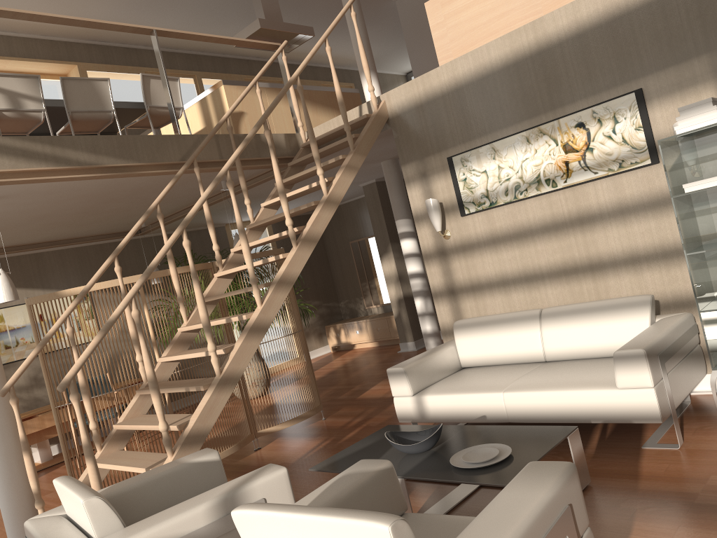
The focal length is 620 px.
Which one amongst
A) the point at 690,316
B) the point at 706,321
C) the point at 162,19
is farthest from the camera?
the point at 162,19

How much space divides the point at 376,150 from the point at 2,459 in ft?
13.6

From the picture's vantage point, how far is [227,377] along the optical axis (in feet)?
12.3

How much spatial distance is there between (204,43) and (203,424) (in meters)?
7.29

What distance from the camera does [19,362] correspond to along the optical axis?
23.3 ft

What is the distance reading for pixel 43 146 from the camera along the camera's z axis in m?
4.26

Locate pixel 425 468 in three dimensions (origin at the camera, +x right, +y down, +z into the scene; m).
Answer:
(0.32, 0.96, 2.99)

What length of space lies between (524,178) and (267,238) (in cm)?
197

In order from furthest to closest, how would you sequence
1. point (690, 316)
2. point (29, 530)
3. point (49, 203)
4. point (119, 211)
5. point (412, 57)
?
point (412, 57) → point (119, 211) → point (49, 203) → point (690, 316) → point (29, 530)

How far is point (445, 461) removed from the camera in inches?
119

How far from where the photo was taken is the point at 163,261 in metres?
8.60

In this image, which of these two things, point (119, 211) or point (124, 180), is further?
point (119, 211)

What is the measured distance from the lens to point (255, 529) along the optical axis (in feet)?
5.68

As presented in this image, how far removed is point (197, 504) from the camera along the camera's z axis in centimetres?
239

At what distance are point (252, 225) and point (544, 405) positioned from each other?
2.76 meters

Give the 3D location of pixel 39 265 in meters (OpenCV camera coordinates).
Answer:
(-3.82, -0.04, 7.43)

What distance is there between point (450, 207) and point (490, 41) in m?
1.29

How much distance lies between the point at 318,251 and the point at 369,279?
3.58ft

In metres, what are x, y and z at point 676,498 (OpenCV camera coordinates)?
(1.40, 1.01, 2.73)

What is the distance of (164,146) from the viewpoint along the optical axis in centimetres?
494

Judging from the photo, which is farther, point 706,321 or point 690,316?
point 690,316

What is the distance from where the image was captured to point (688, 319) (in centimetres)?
369

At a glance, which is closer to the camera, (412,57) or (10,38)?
(10,38)
